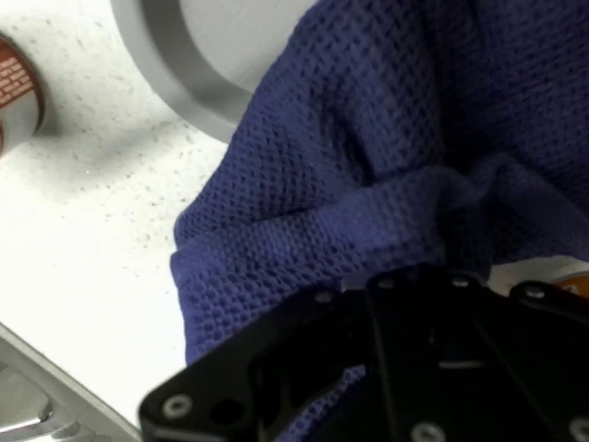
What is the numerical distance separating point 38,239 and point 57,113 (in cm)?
9.1

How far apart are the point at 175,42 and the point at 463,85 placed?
0.362ft

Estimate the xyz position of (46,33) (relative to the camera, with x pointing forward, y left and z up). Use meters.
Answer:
(0.194, 0.104, 0.079)

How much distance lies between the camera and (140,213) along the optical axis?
0.811ft

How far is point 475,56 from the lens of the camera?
0.466 ft

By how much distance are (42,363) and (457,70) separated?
0.356m

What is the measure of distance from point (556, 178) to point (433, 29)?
0.069m

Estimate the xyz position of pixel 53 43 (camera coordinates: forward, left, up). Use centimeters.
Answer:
(19.6, 10.3, 7.6)

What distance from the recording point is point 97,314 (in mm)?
307

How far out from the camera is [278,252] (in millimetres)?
149

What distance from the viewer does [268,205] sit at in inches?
6.04

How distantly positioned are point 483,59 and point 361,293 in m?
0.087

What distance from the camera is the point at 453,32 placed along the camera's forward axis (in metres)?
0.138

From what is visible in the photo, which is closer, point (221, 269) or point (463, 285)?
point (463, 285)

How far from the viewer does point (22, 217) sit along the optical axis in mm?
262

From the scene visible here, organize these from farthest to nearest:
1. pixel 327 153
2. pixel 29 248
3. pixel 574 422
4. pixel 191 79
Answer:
pixel 29 248
pixel 191 79
pixel 327 153
pixel 574 422

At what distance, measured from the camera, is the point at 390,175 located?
0.136 metres

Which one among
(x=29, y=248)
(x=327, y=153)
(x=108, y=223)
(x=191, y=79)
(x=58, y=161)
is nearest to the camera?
(x=327, y=153)

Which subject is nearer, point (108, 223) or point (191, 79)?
point (191, 79)

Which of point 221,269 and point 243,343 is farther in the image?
point 221,269

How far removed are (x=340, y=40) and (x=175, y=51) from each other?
84 mm

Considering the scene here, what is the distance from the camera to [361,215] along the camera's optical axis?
13.4 centimetres

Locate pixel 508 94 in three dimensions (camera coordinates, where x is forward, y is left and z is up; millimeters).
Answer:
(146, -71, 42)
